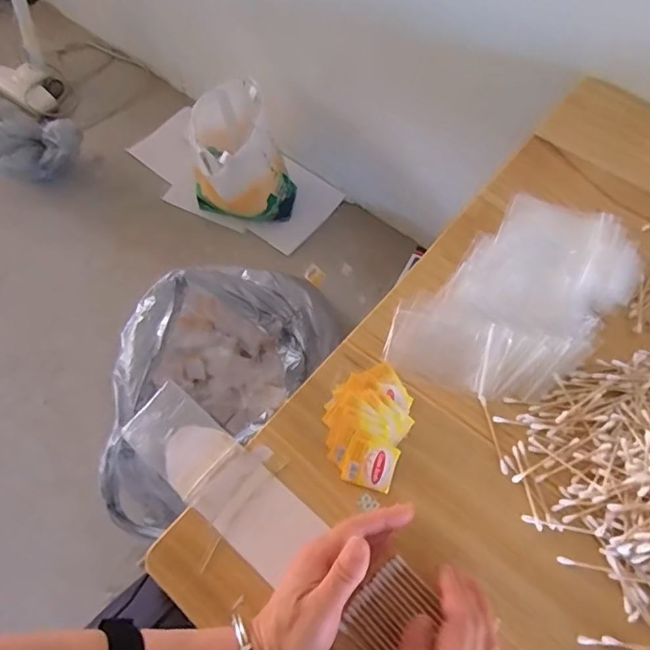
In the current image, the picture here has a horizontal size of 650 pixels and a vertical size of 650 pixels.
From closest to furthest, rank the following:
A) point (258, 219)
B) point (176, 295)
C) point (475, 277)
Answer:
1. point (475, 277)
2. point (176, 295)
3. point (258, 219)

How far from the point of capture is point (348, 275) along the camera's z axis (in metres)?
1.465

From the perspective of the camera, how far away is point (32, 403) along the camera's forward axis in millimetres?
1385

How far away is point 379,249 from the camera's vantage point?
1473 mm

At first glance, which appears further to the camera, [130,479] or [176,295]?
[176,295]

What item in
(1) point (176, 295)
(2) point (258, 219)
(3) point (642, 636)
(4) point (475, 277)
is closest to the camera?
(3) point (642, 636)

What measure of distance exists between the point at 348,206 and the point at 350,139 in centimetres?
18.7

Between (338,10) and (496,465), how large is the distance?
120.1 cm

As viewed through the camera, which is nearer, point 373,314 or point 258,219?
point 373,314

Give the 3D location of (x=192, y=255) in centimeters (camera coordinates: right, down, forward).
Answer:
(-44.3, -23.4, 169.0)

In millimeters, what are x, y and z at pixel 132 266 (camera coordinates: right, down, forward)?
(-686, -208, 1803)

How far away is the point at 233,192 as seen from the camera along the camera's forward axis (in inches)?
54.14

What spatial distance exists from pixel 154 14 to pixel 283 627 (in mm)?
2173

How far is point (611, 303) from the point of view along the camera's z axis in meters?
0.534

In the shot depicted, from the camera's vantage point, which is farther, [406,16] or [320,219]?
[320,219]

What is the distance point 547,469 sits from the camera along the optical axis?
464mm

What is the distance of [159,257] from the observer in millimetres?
1773

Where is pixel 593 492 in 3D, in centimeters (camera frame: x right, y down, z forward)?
(23.6, 14.7, 44.3)

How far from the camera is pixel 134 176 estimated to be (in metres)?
2.293

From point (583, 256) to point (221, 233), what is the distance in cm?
133.9

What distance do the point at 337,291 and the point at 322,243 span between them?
0.166m

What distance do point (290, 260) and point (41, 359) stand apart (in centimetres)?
89.6

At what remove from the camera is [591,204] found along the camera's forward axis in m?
0.621
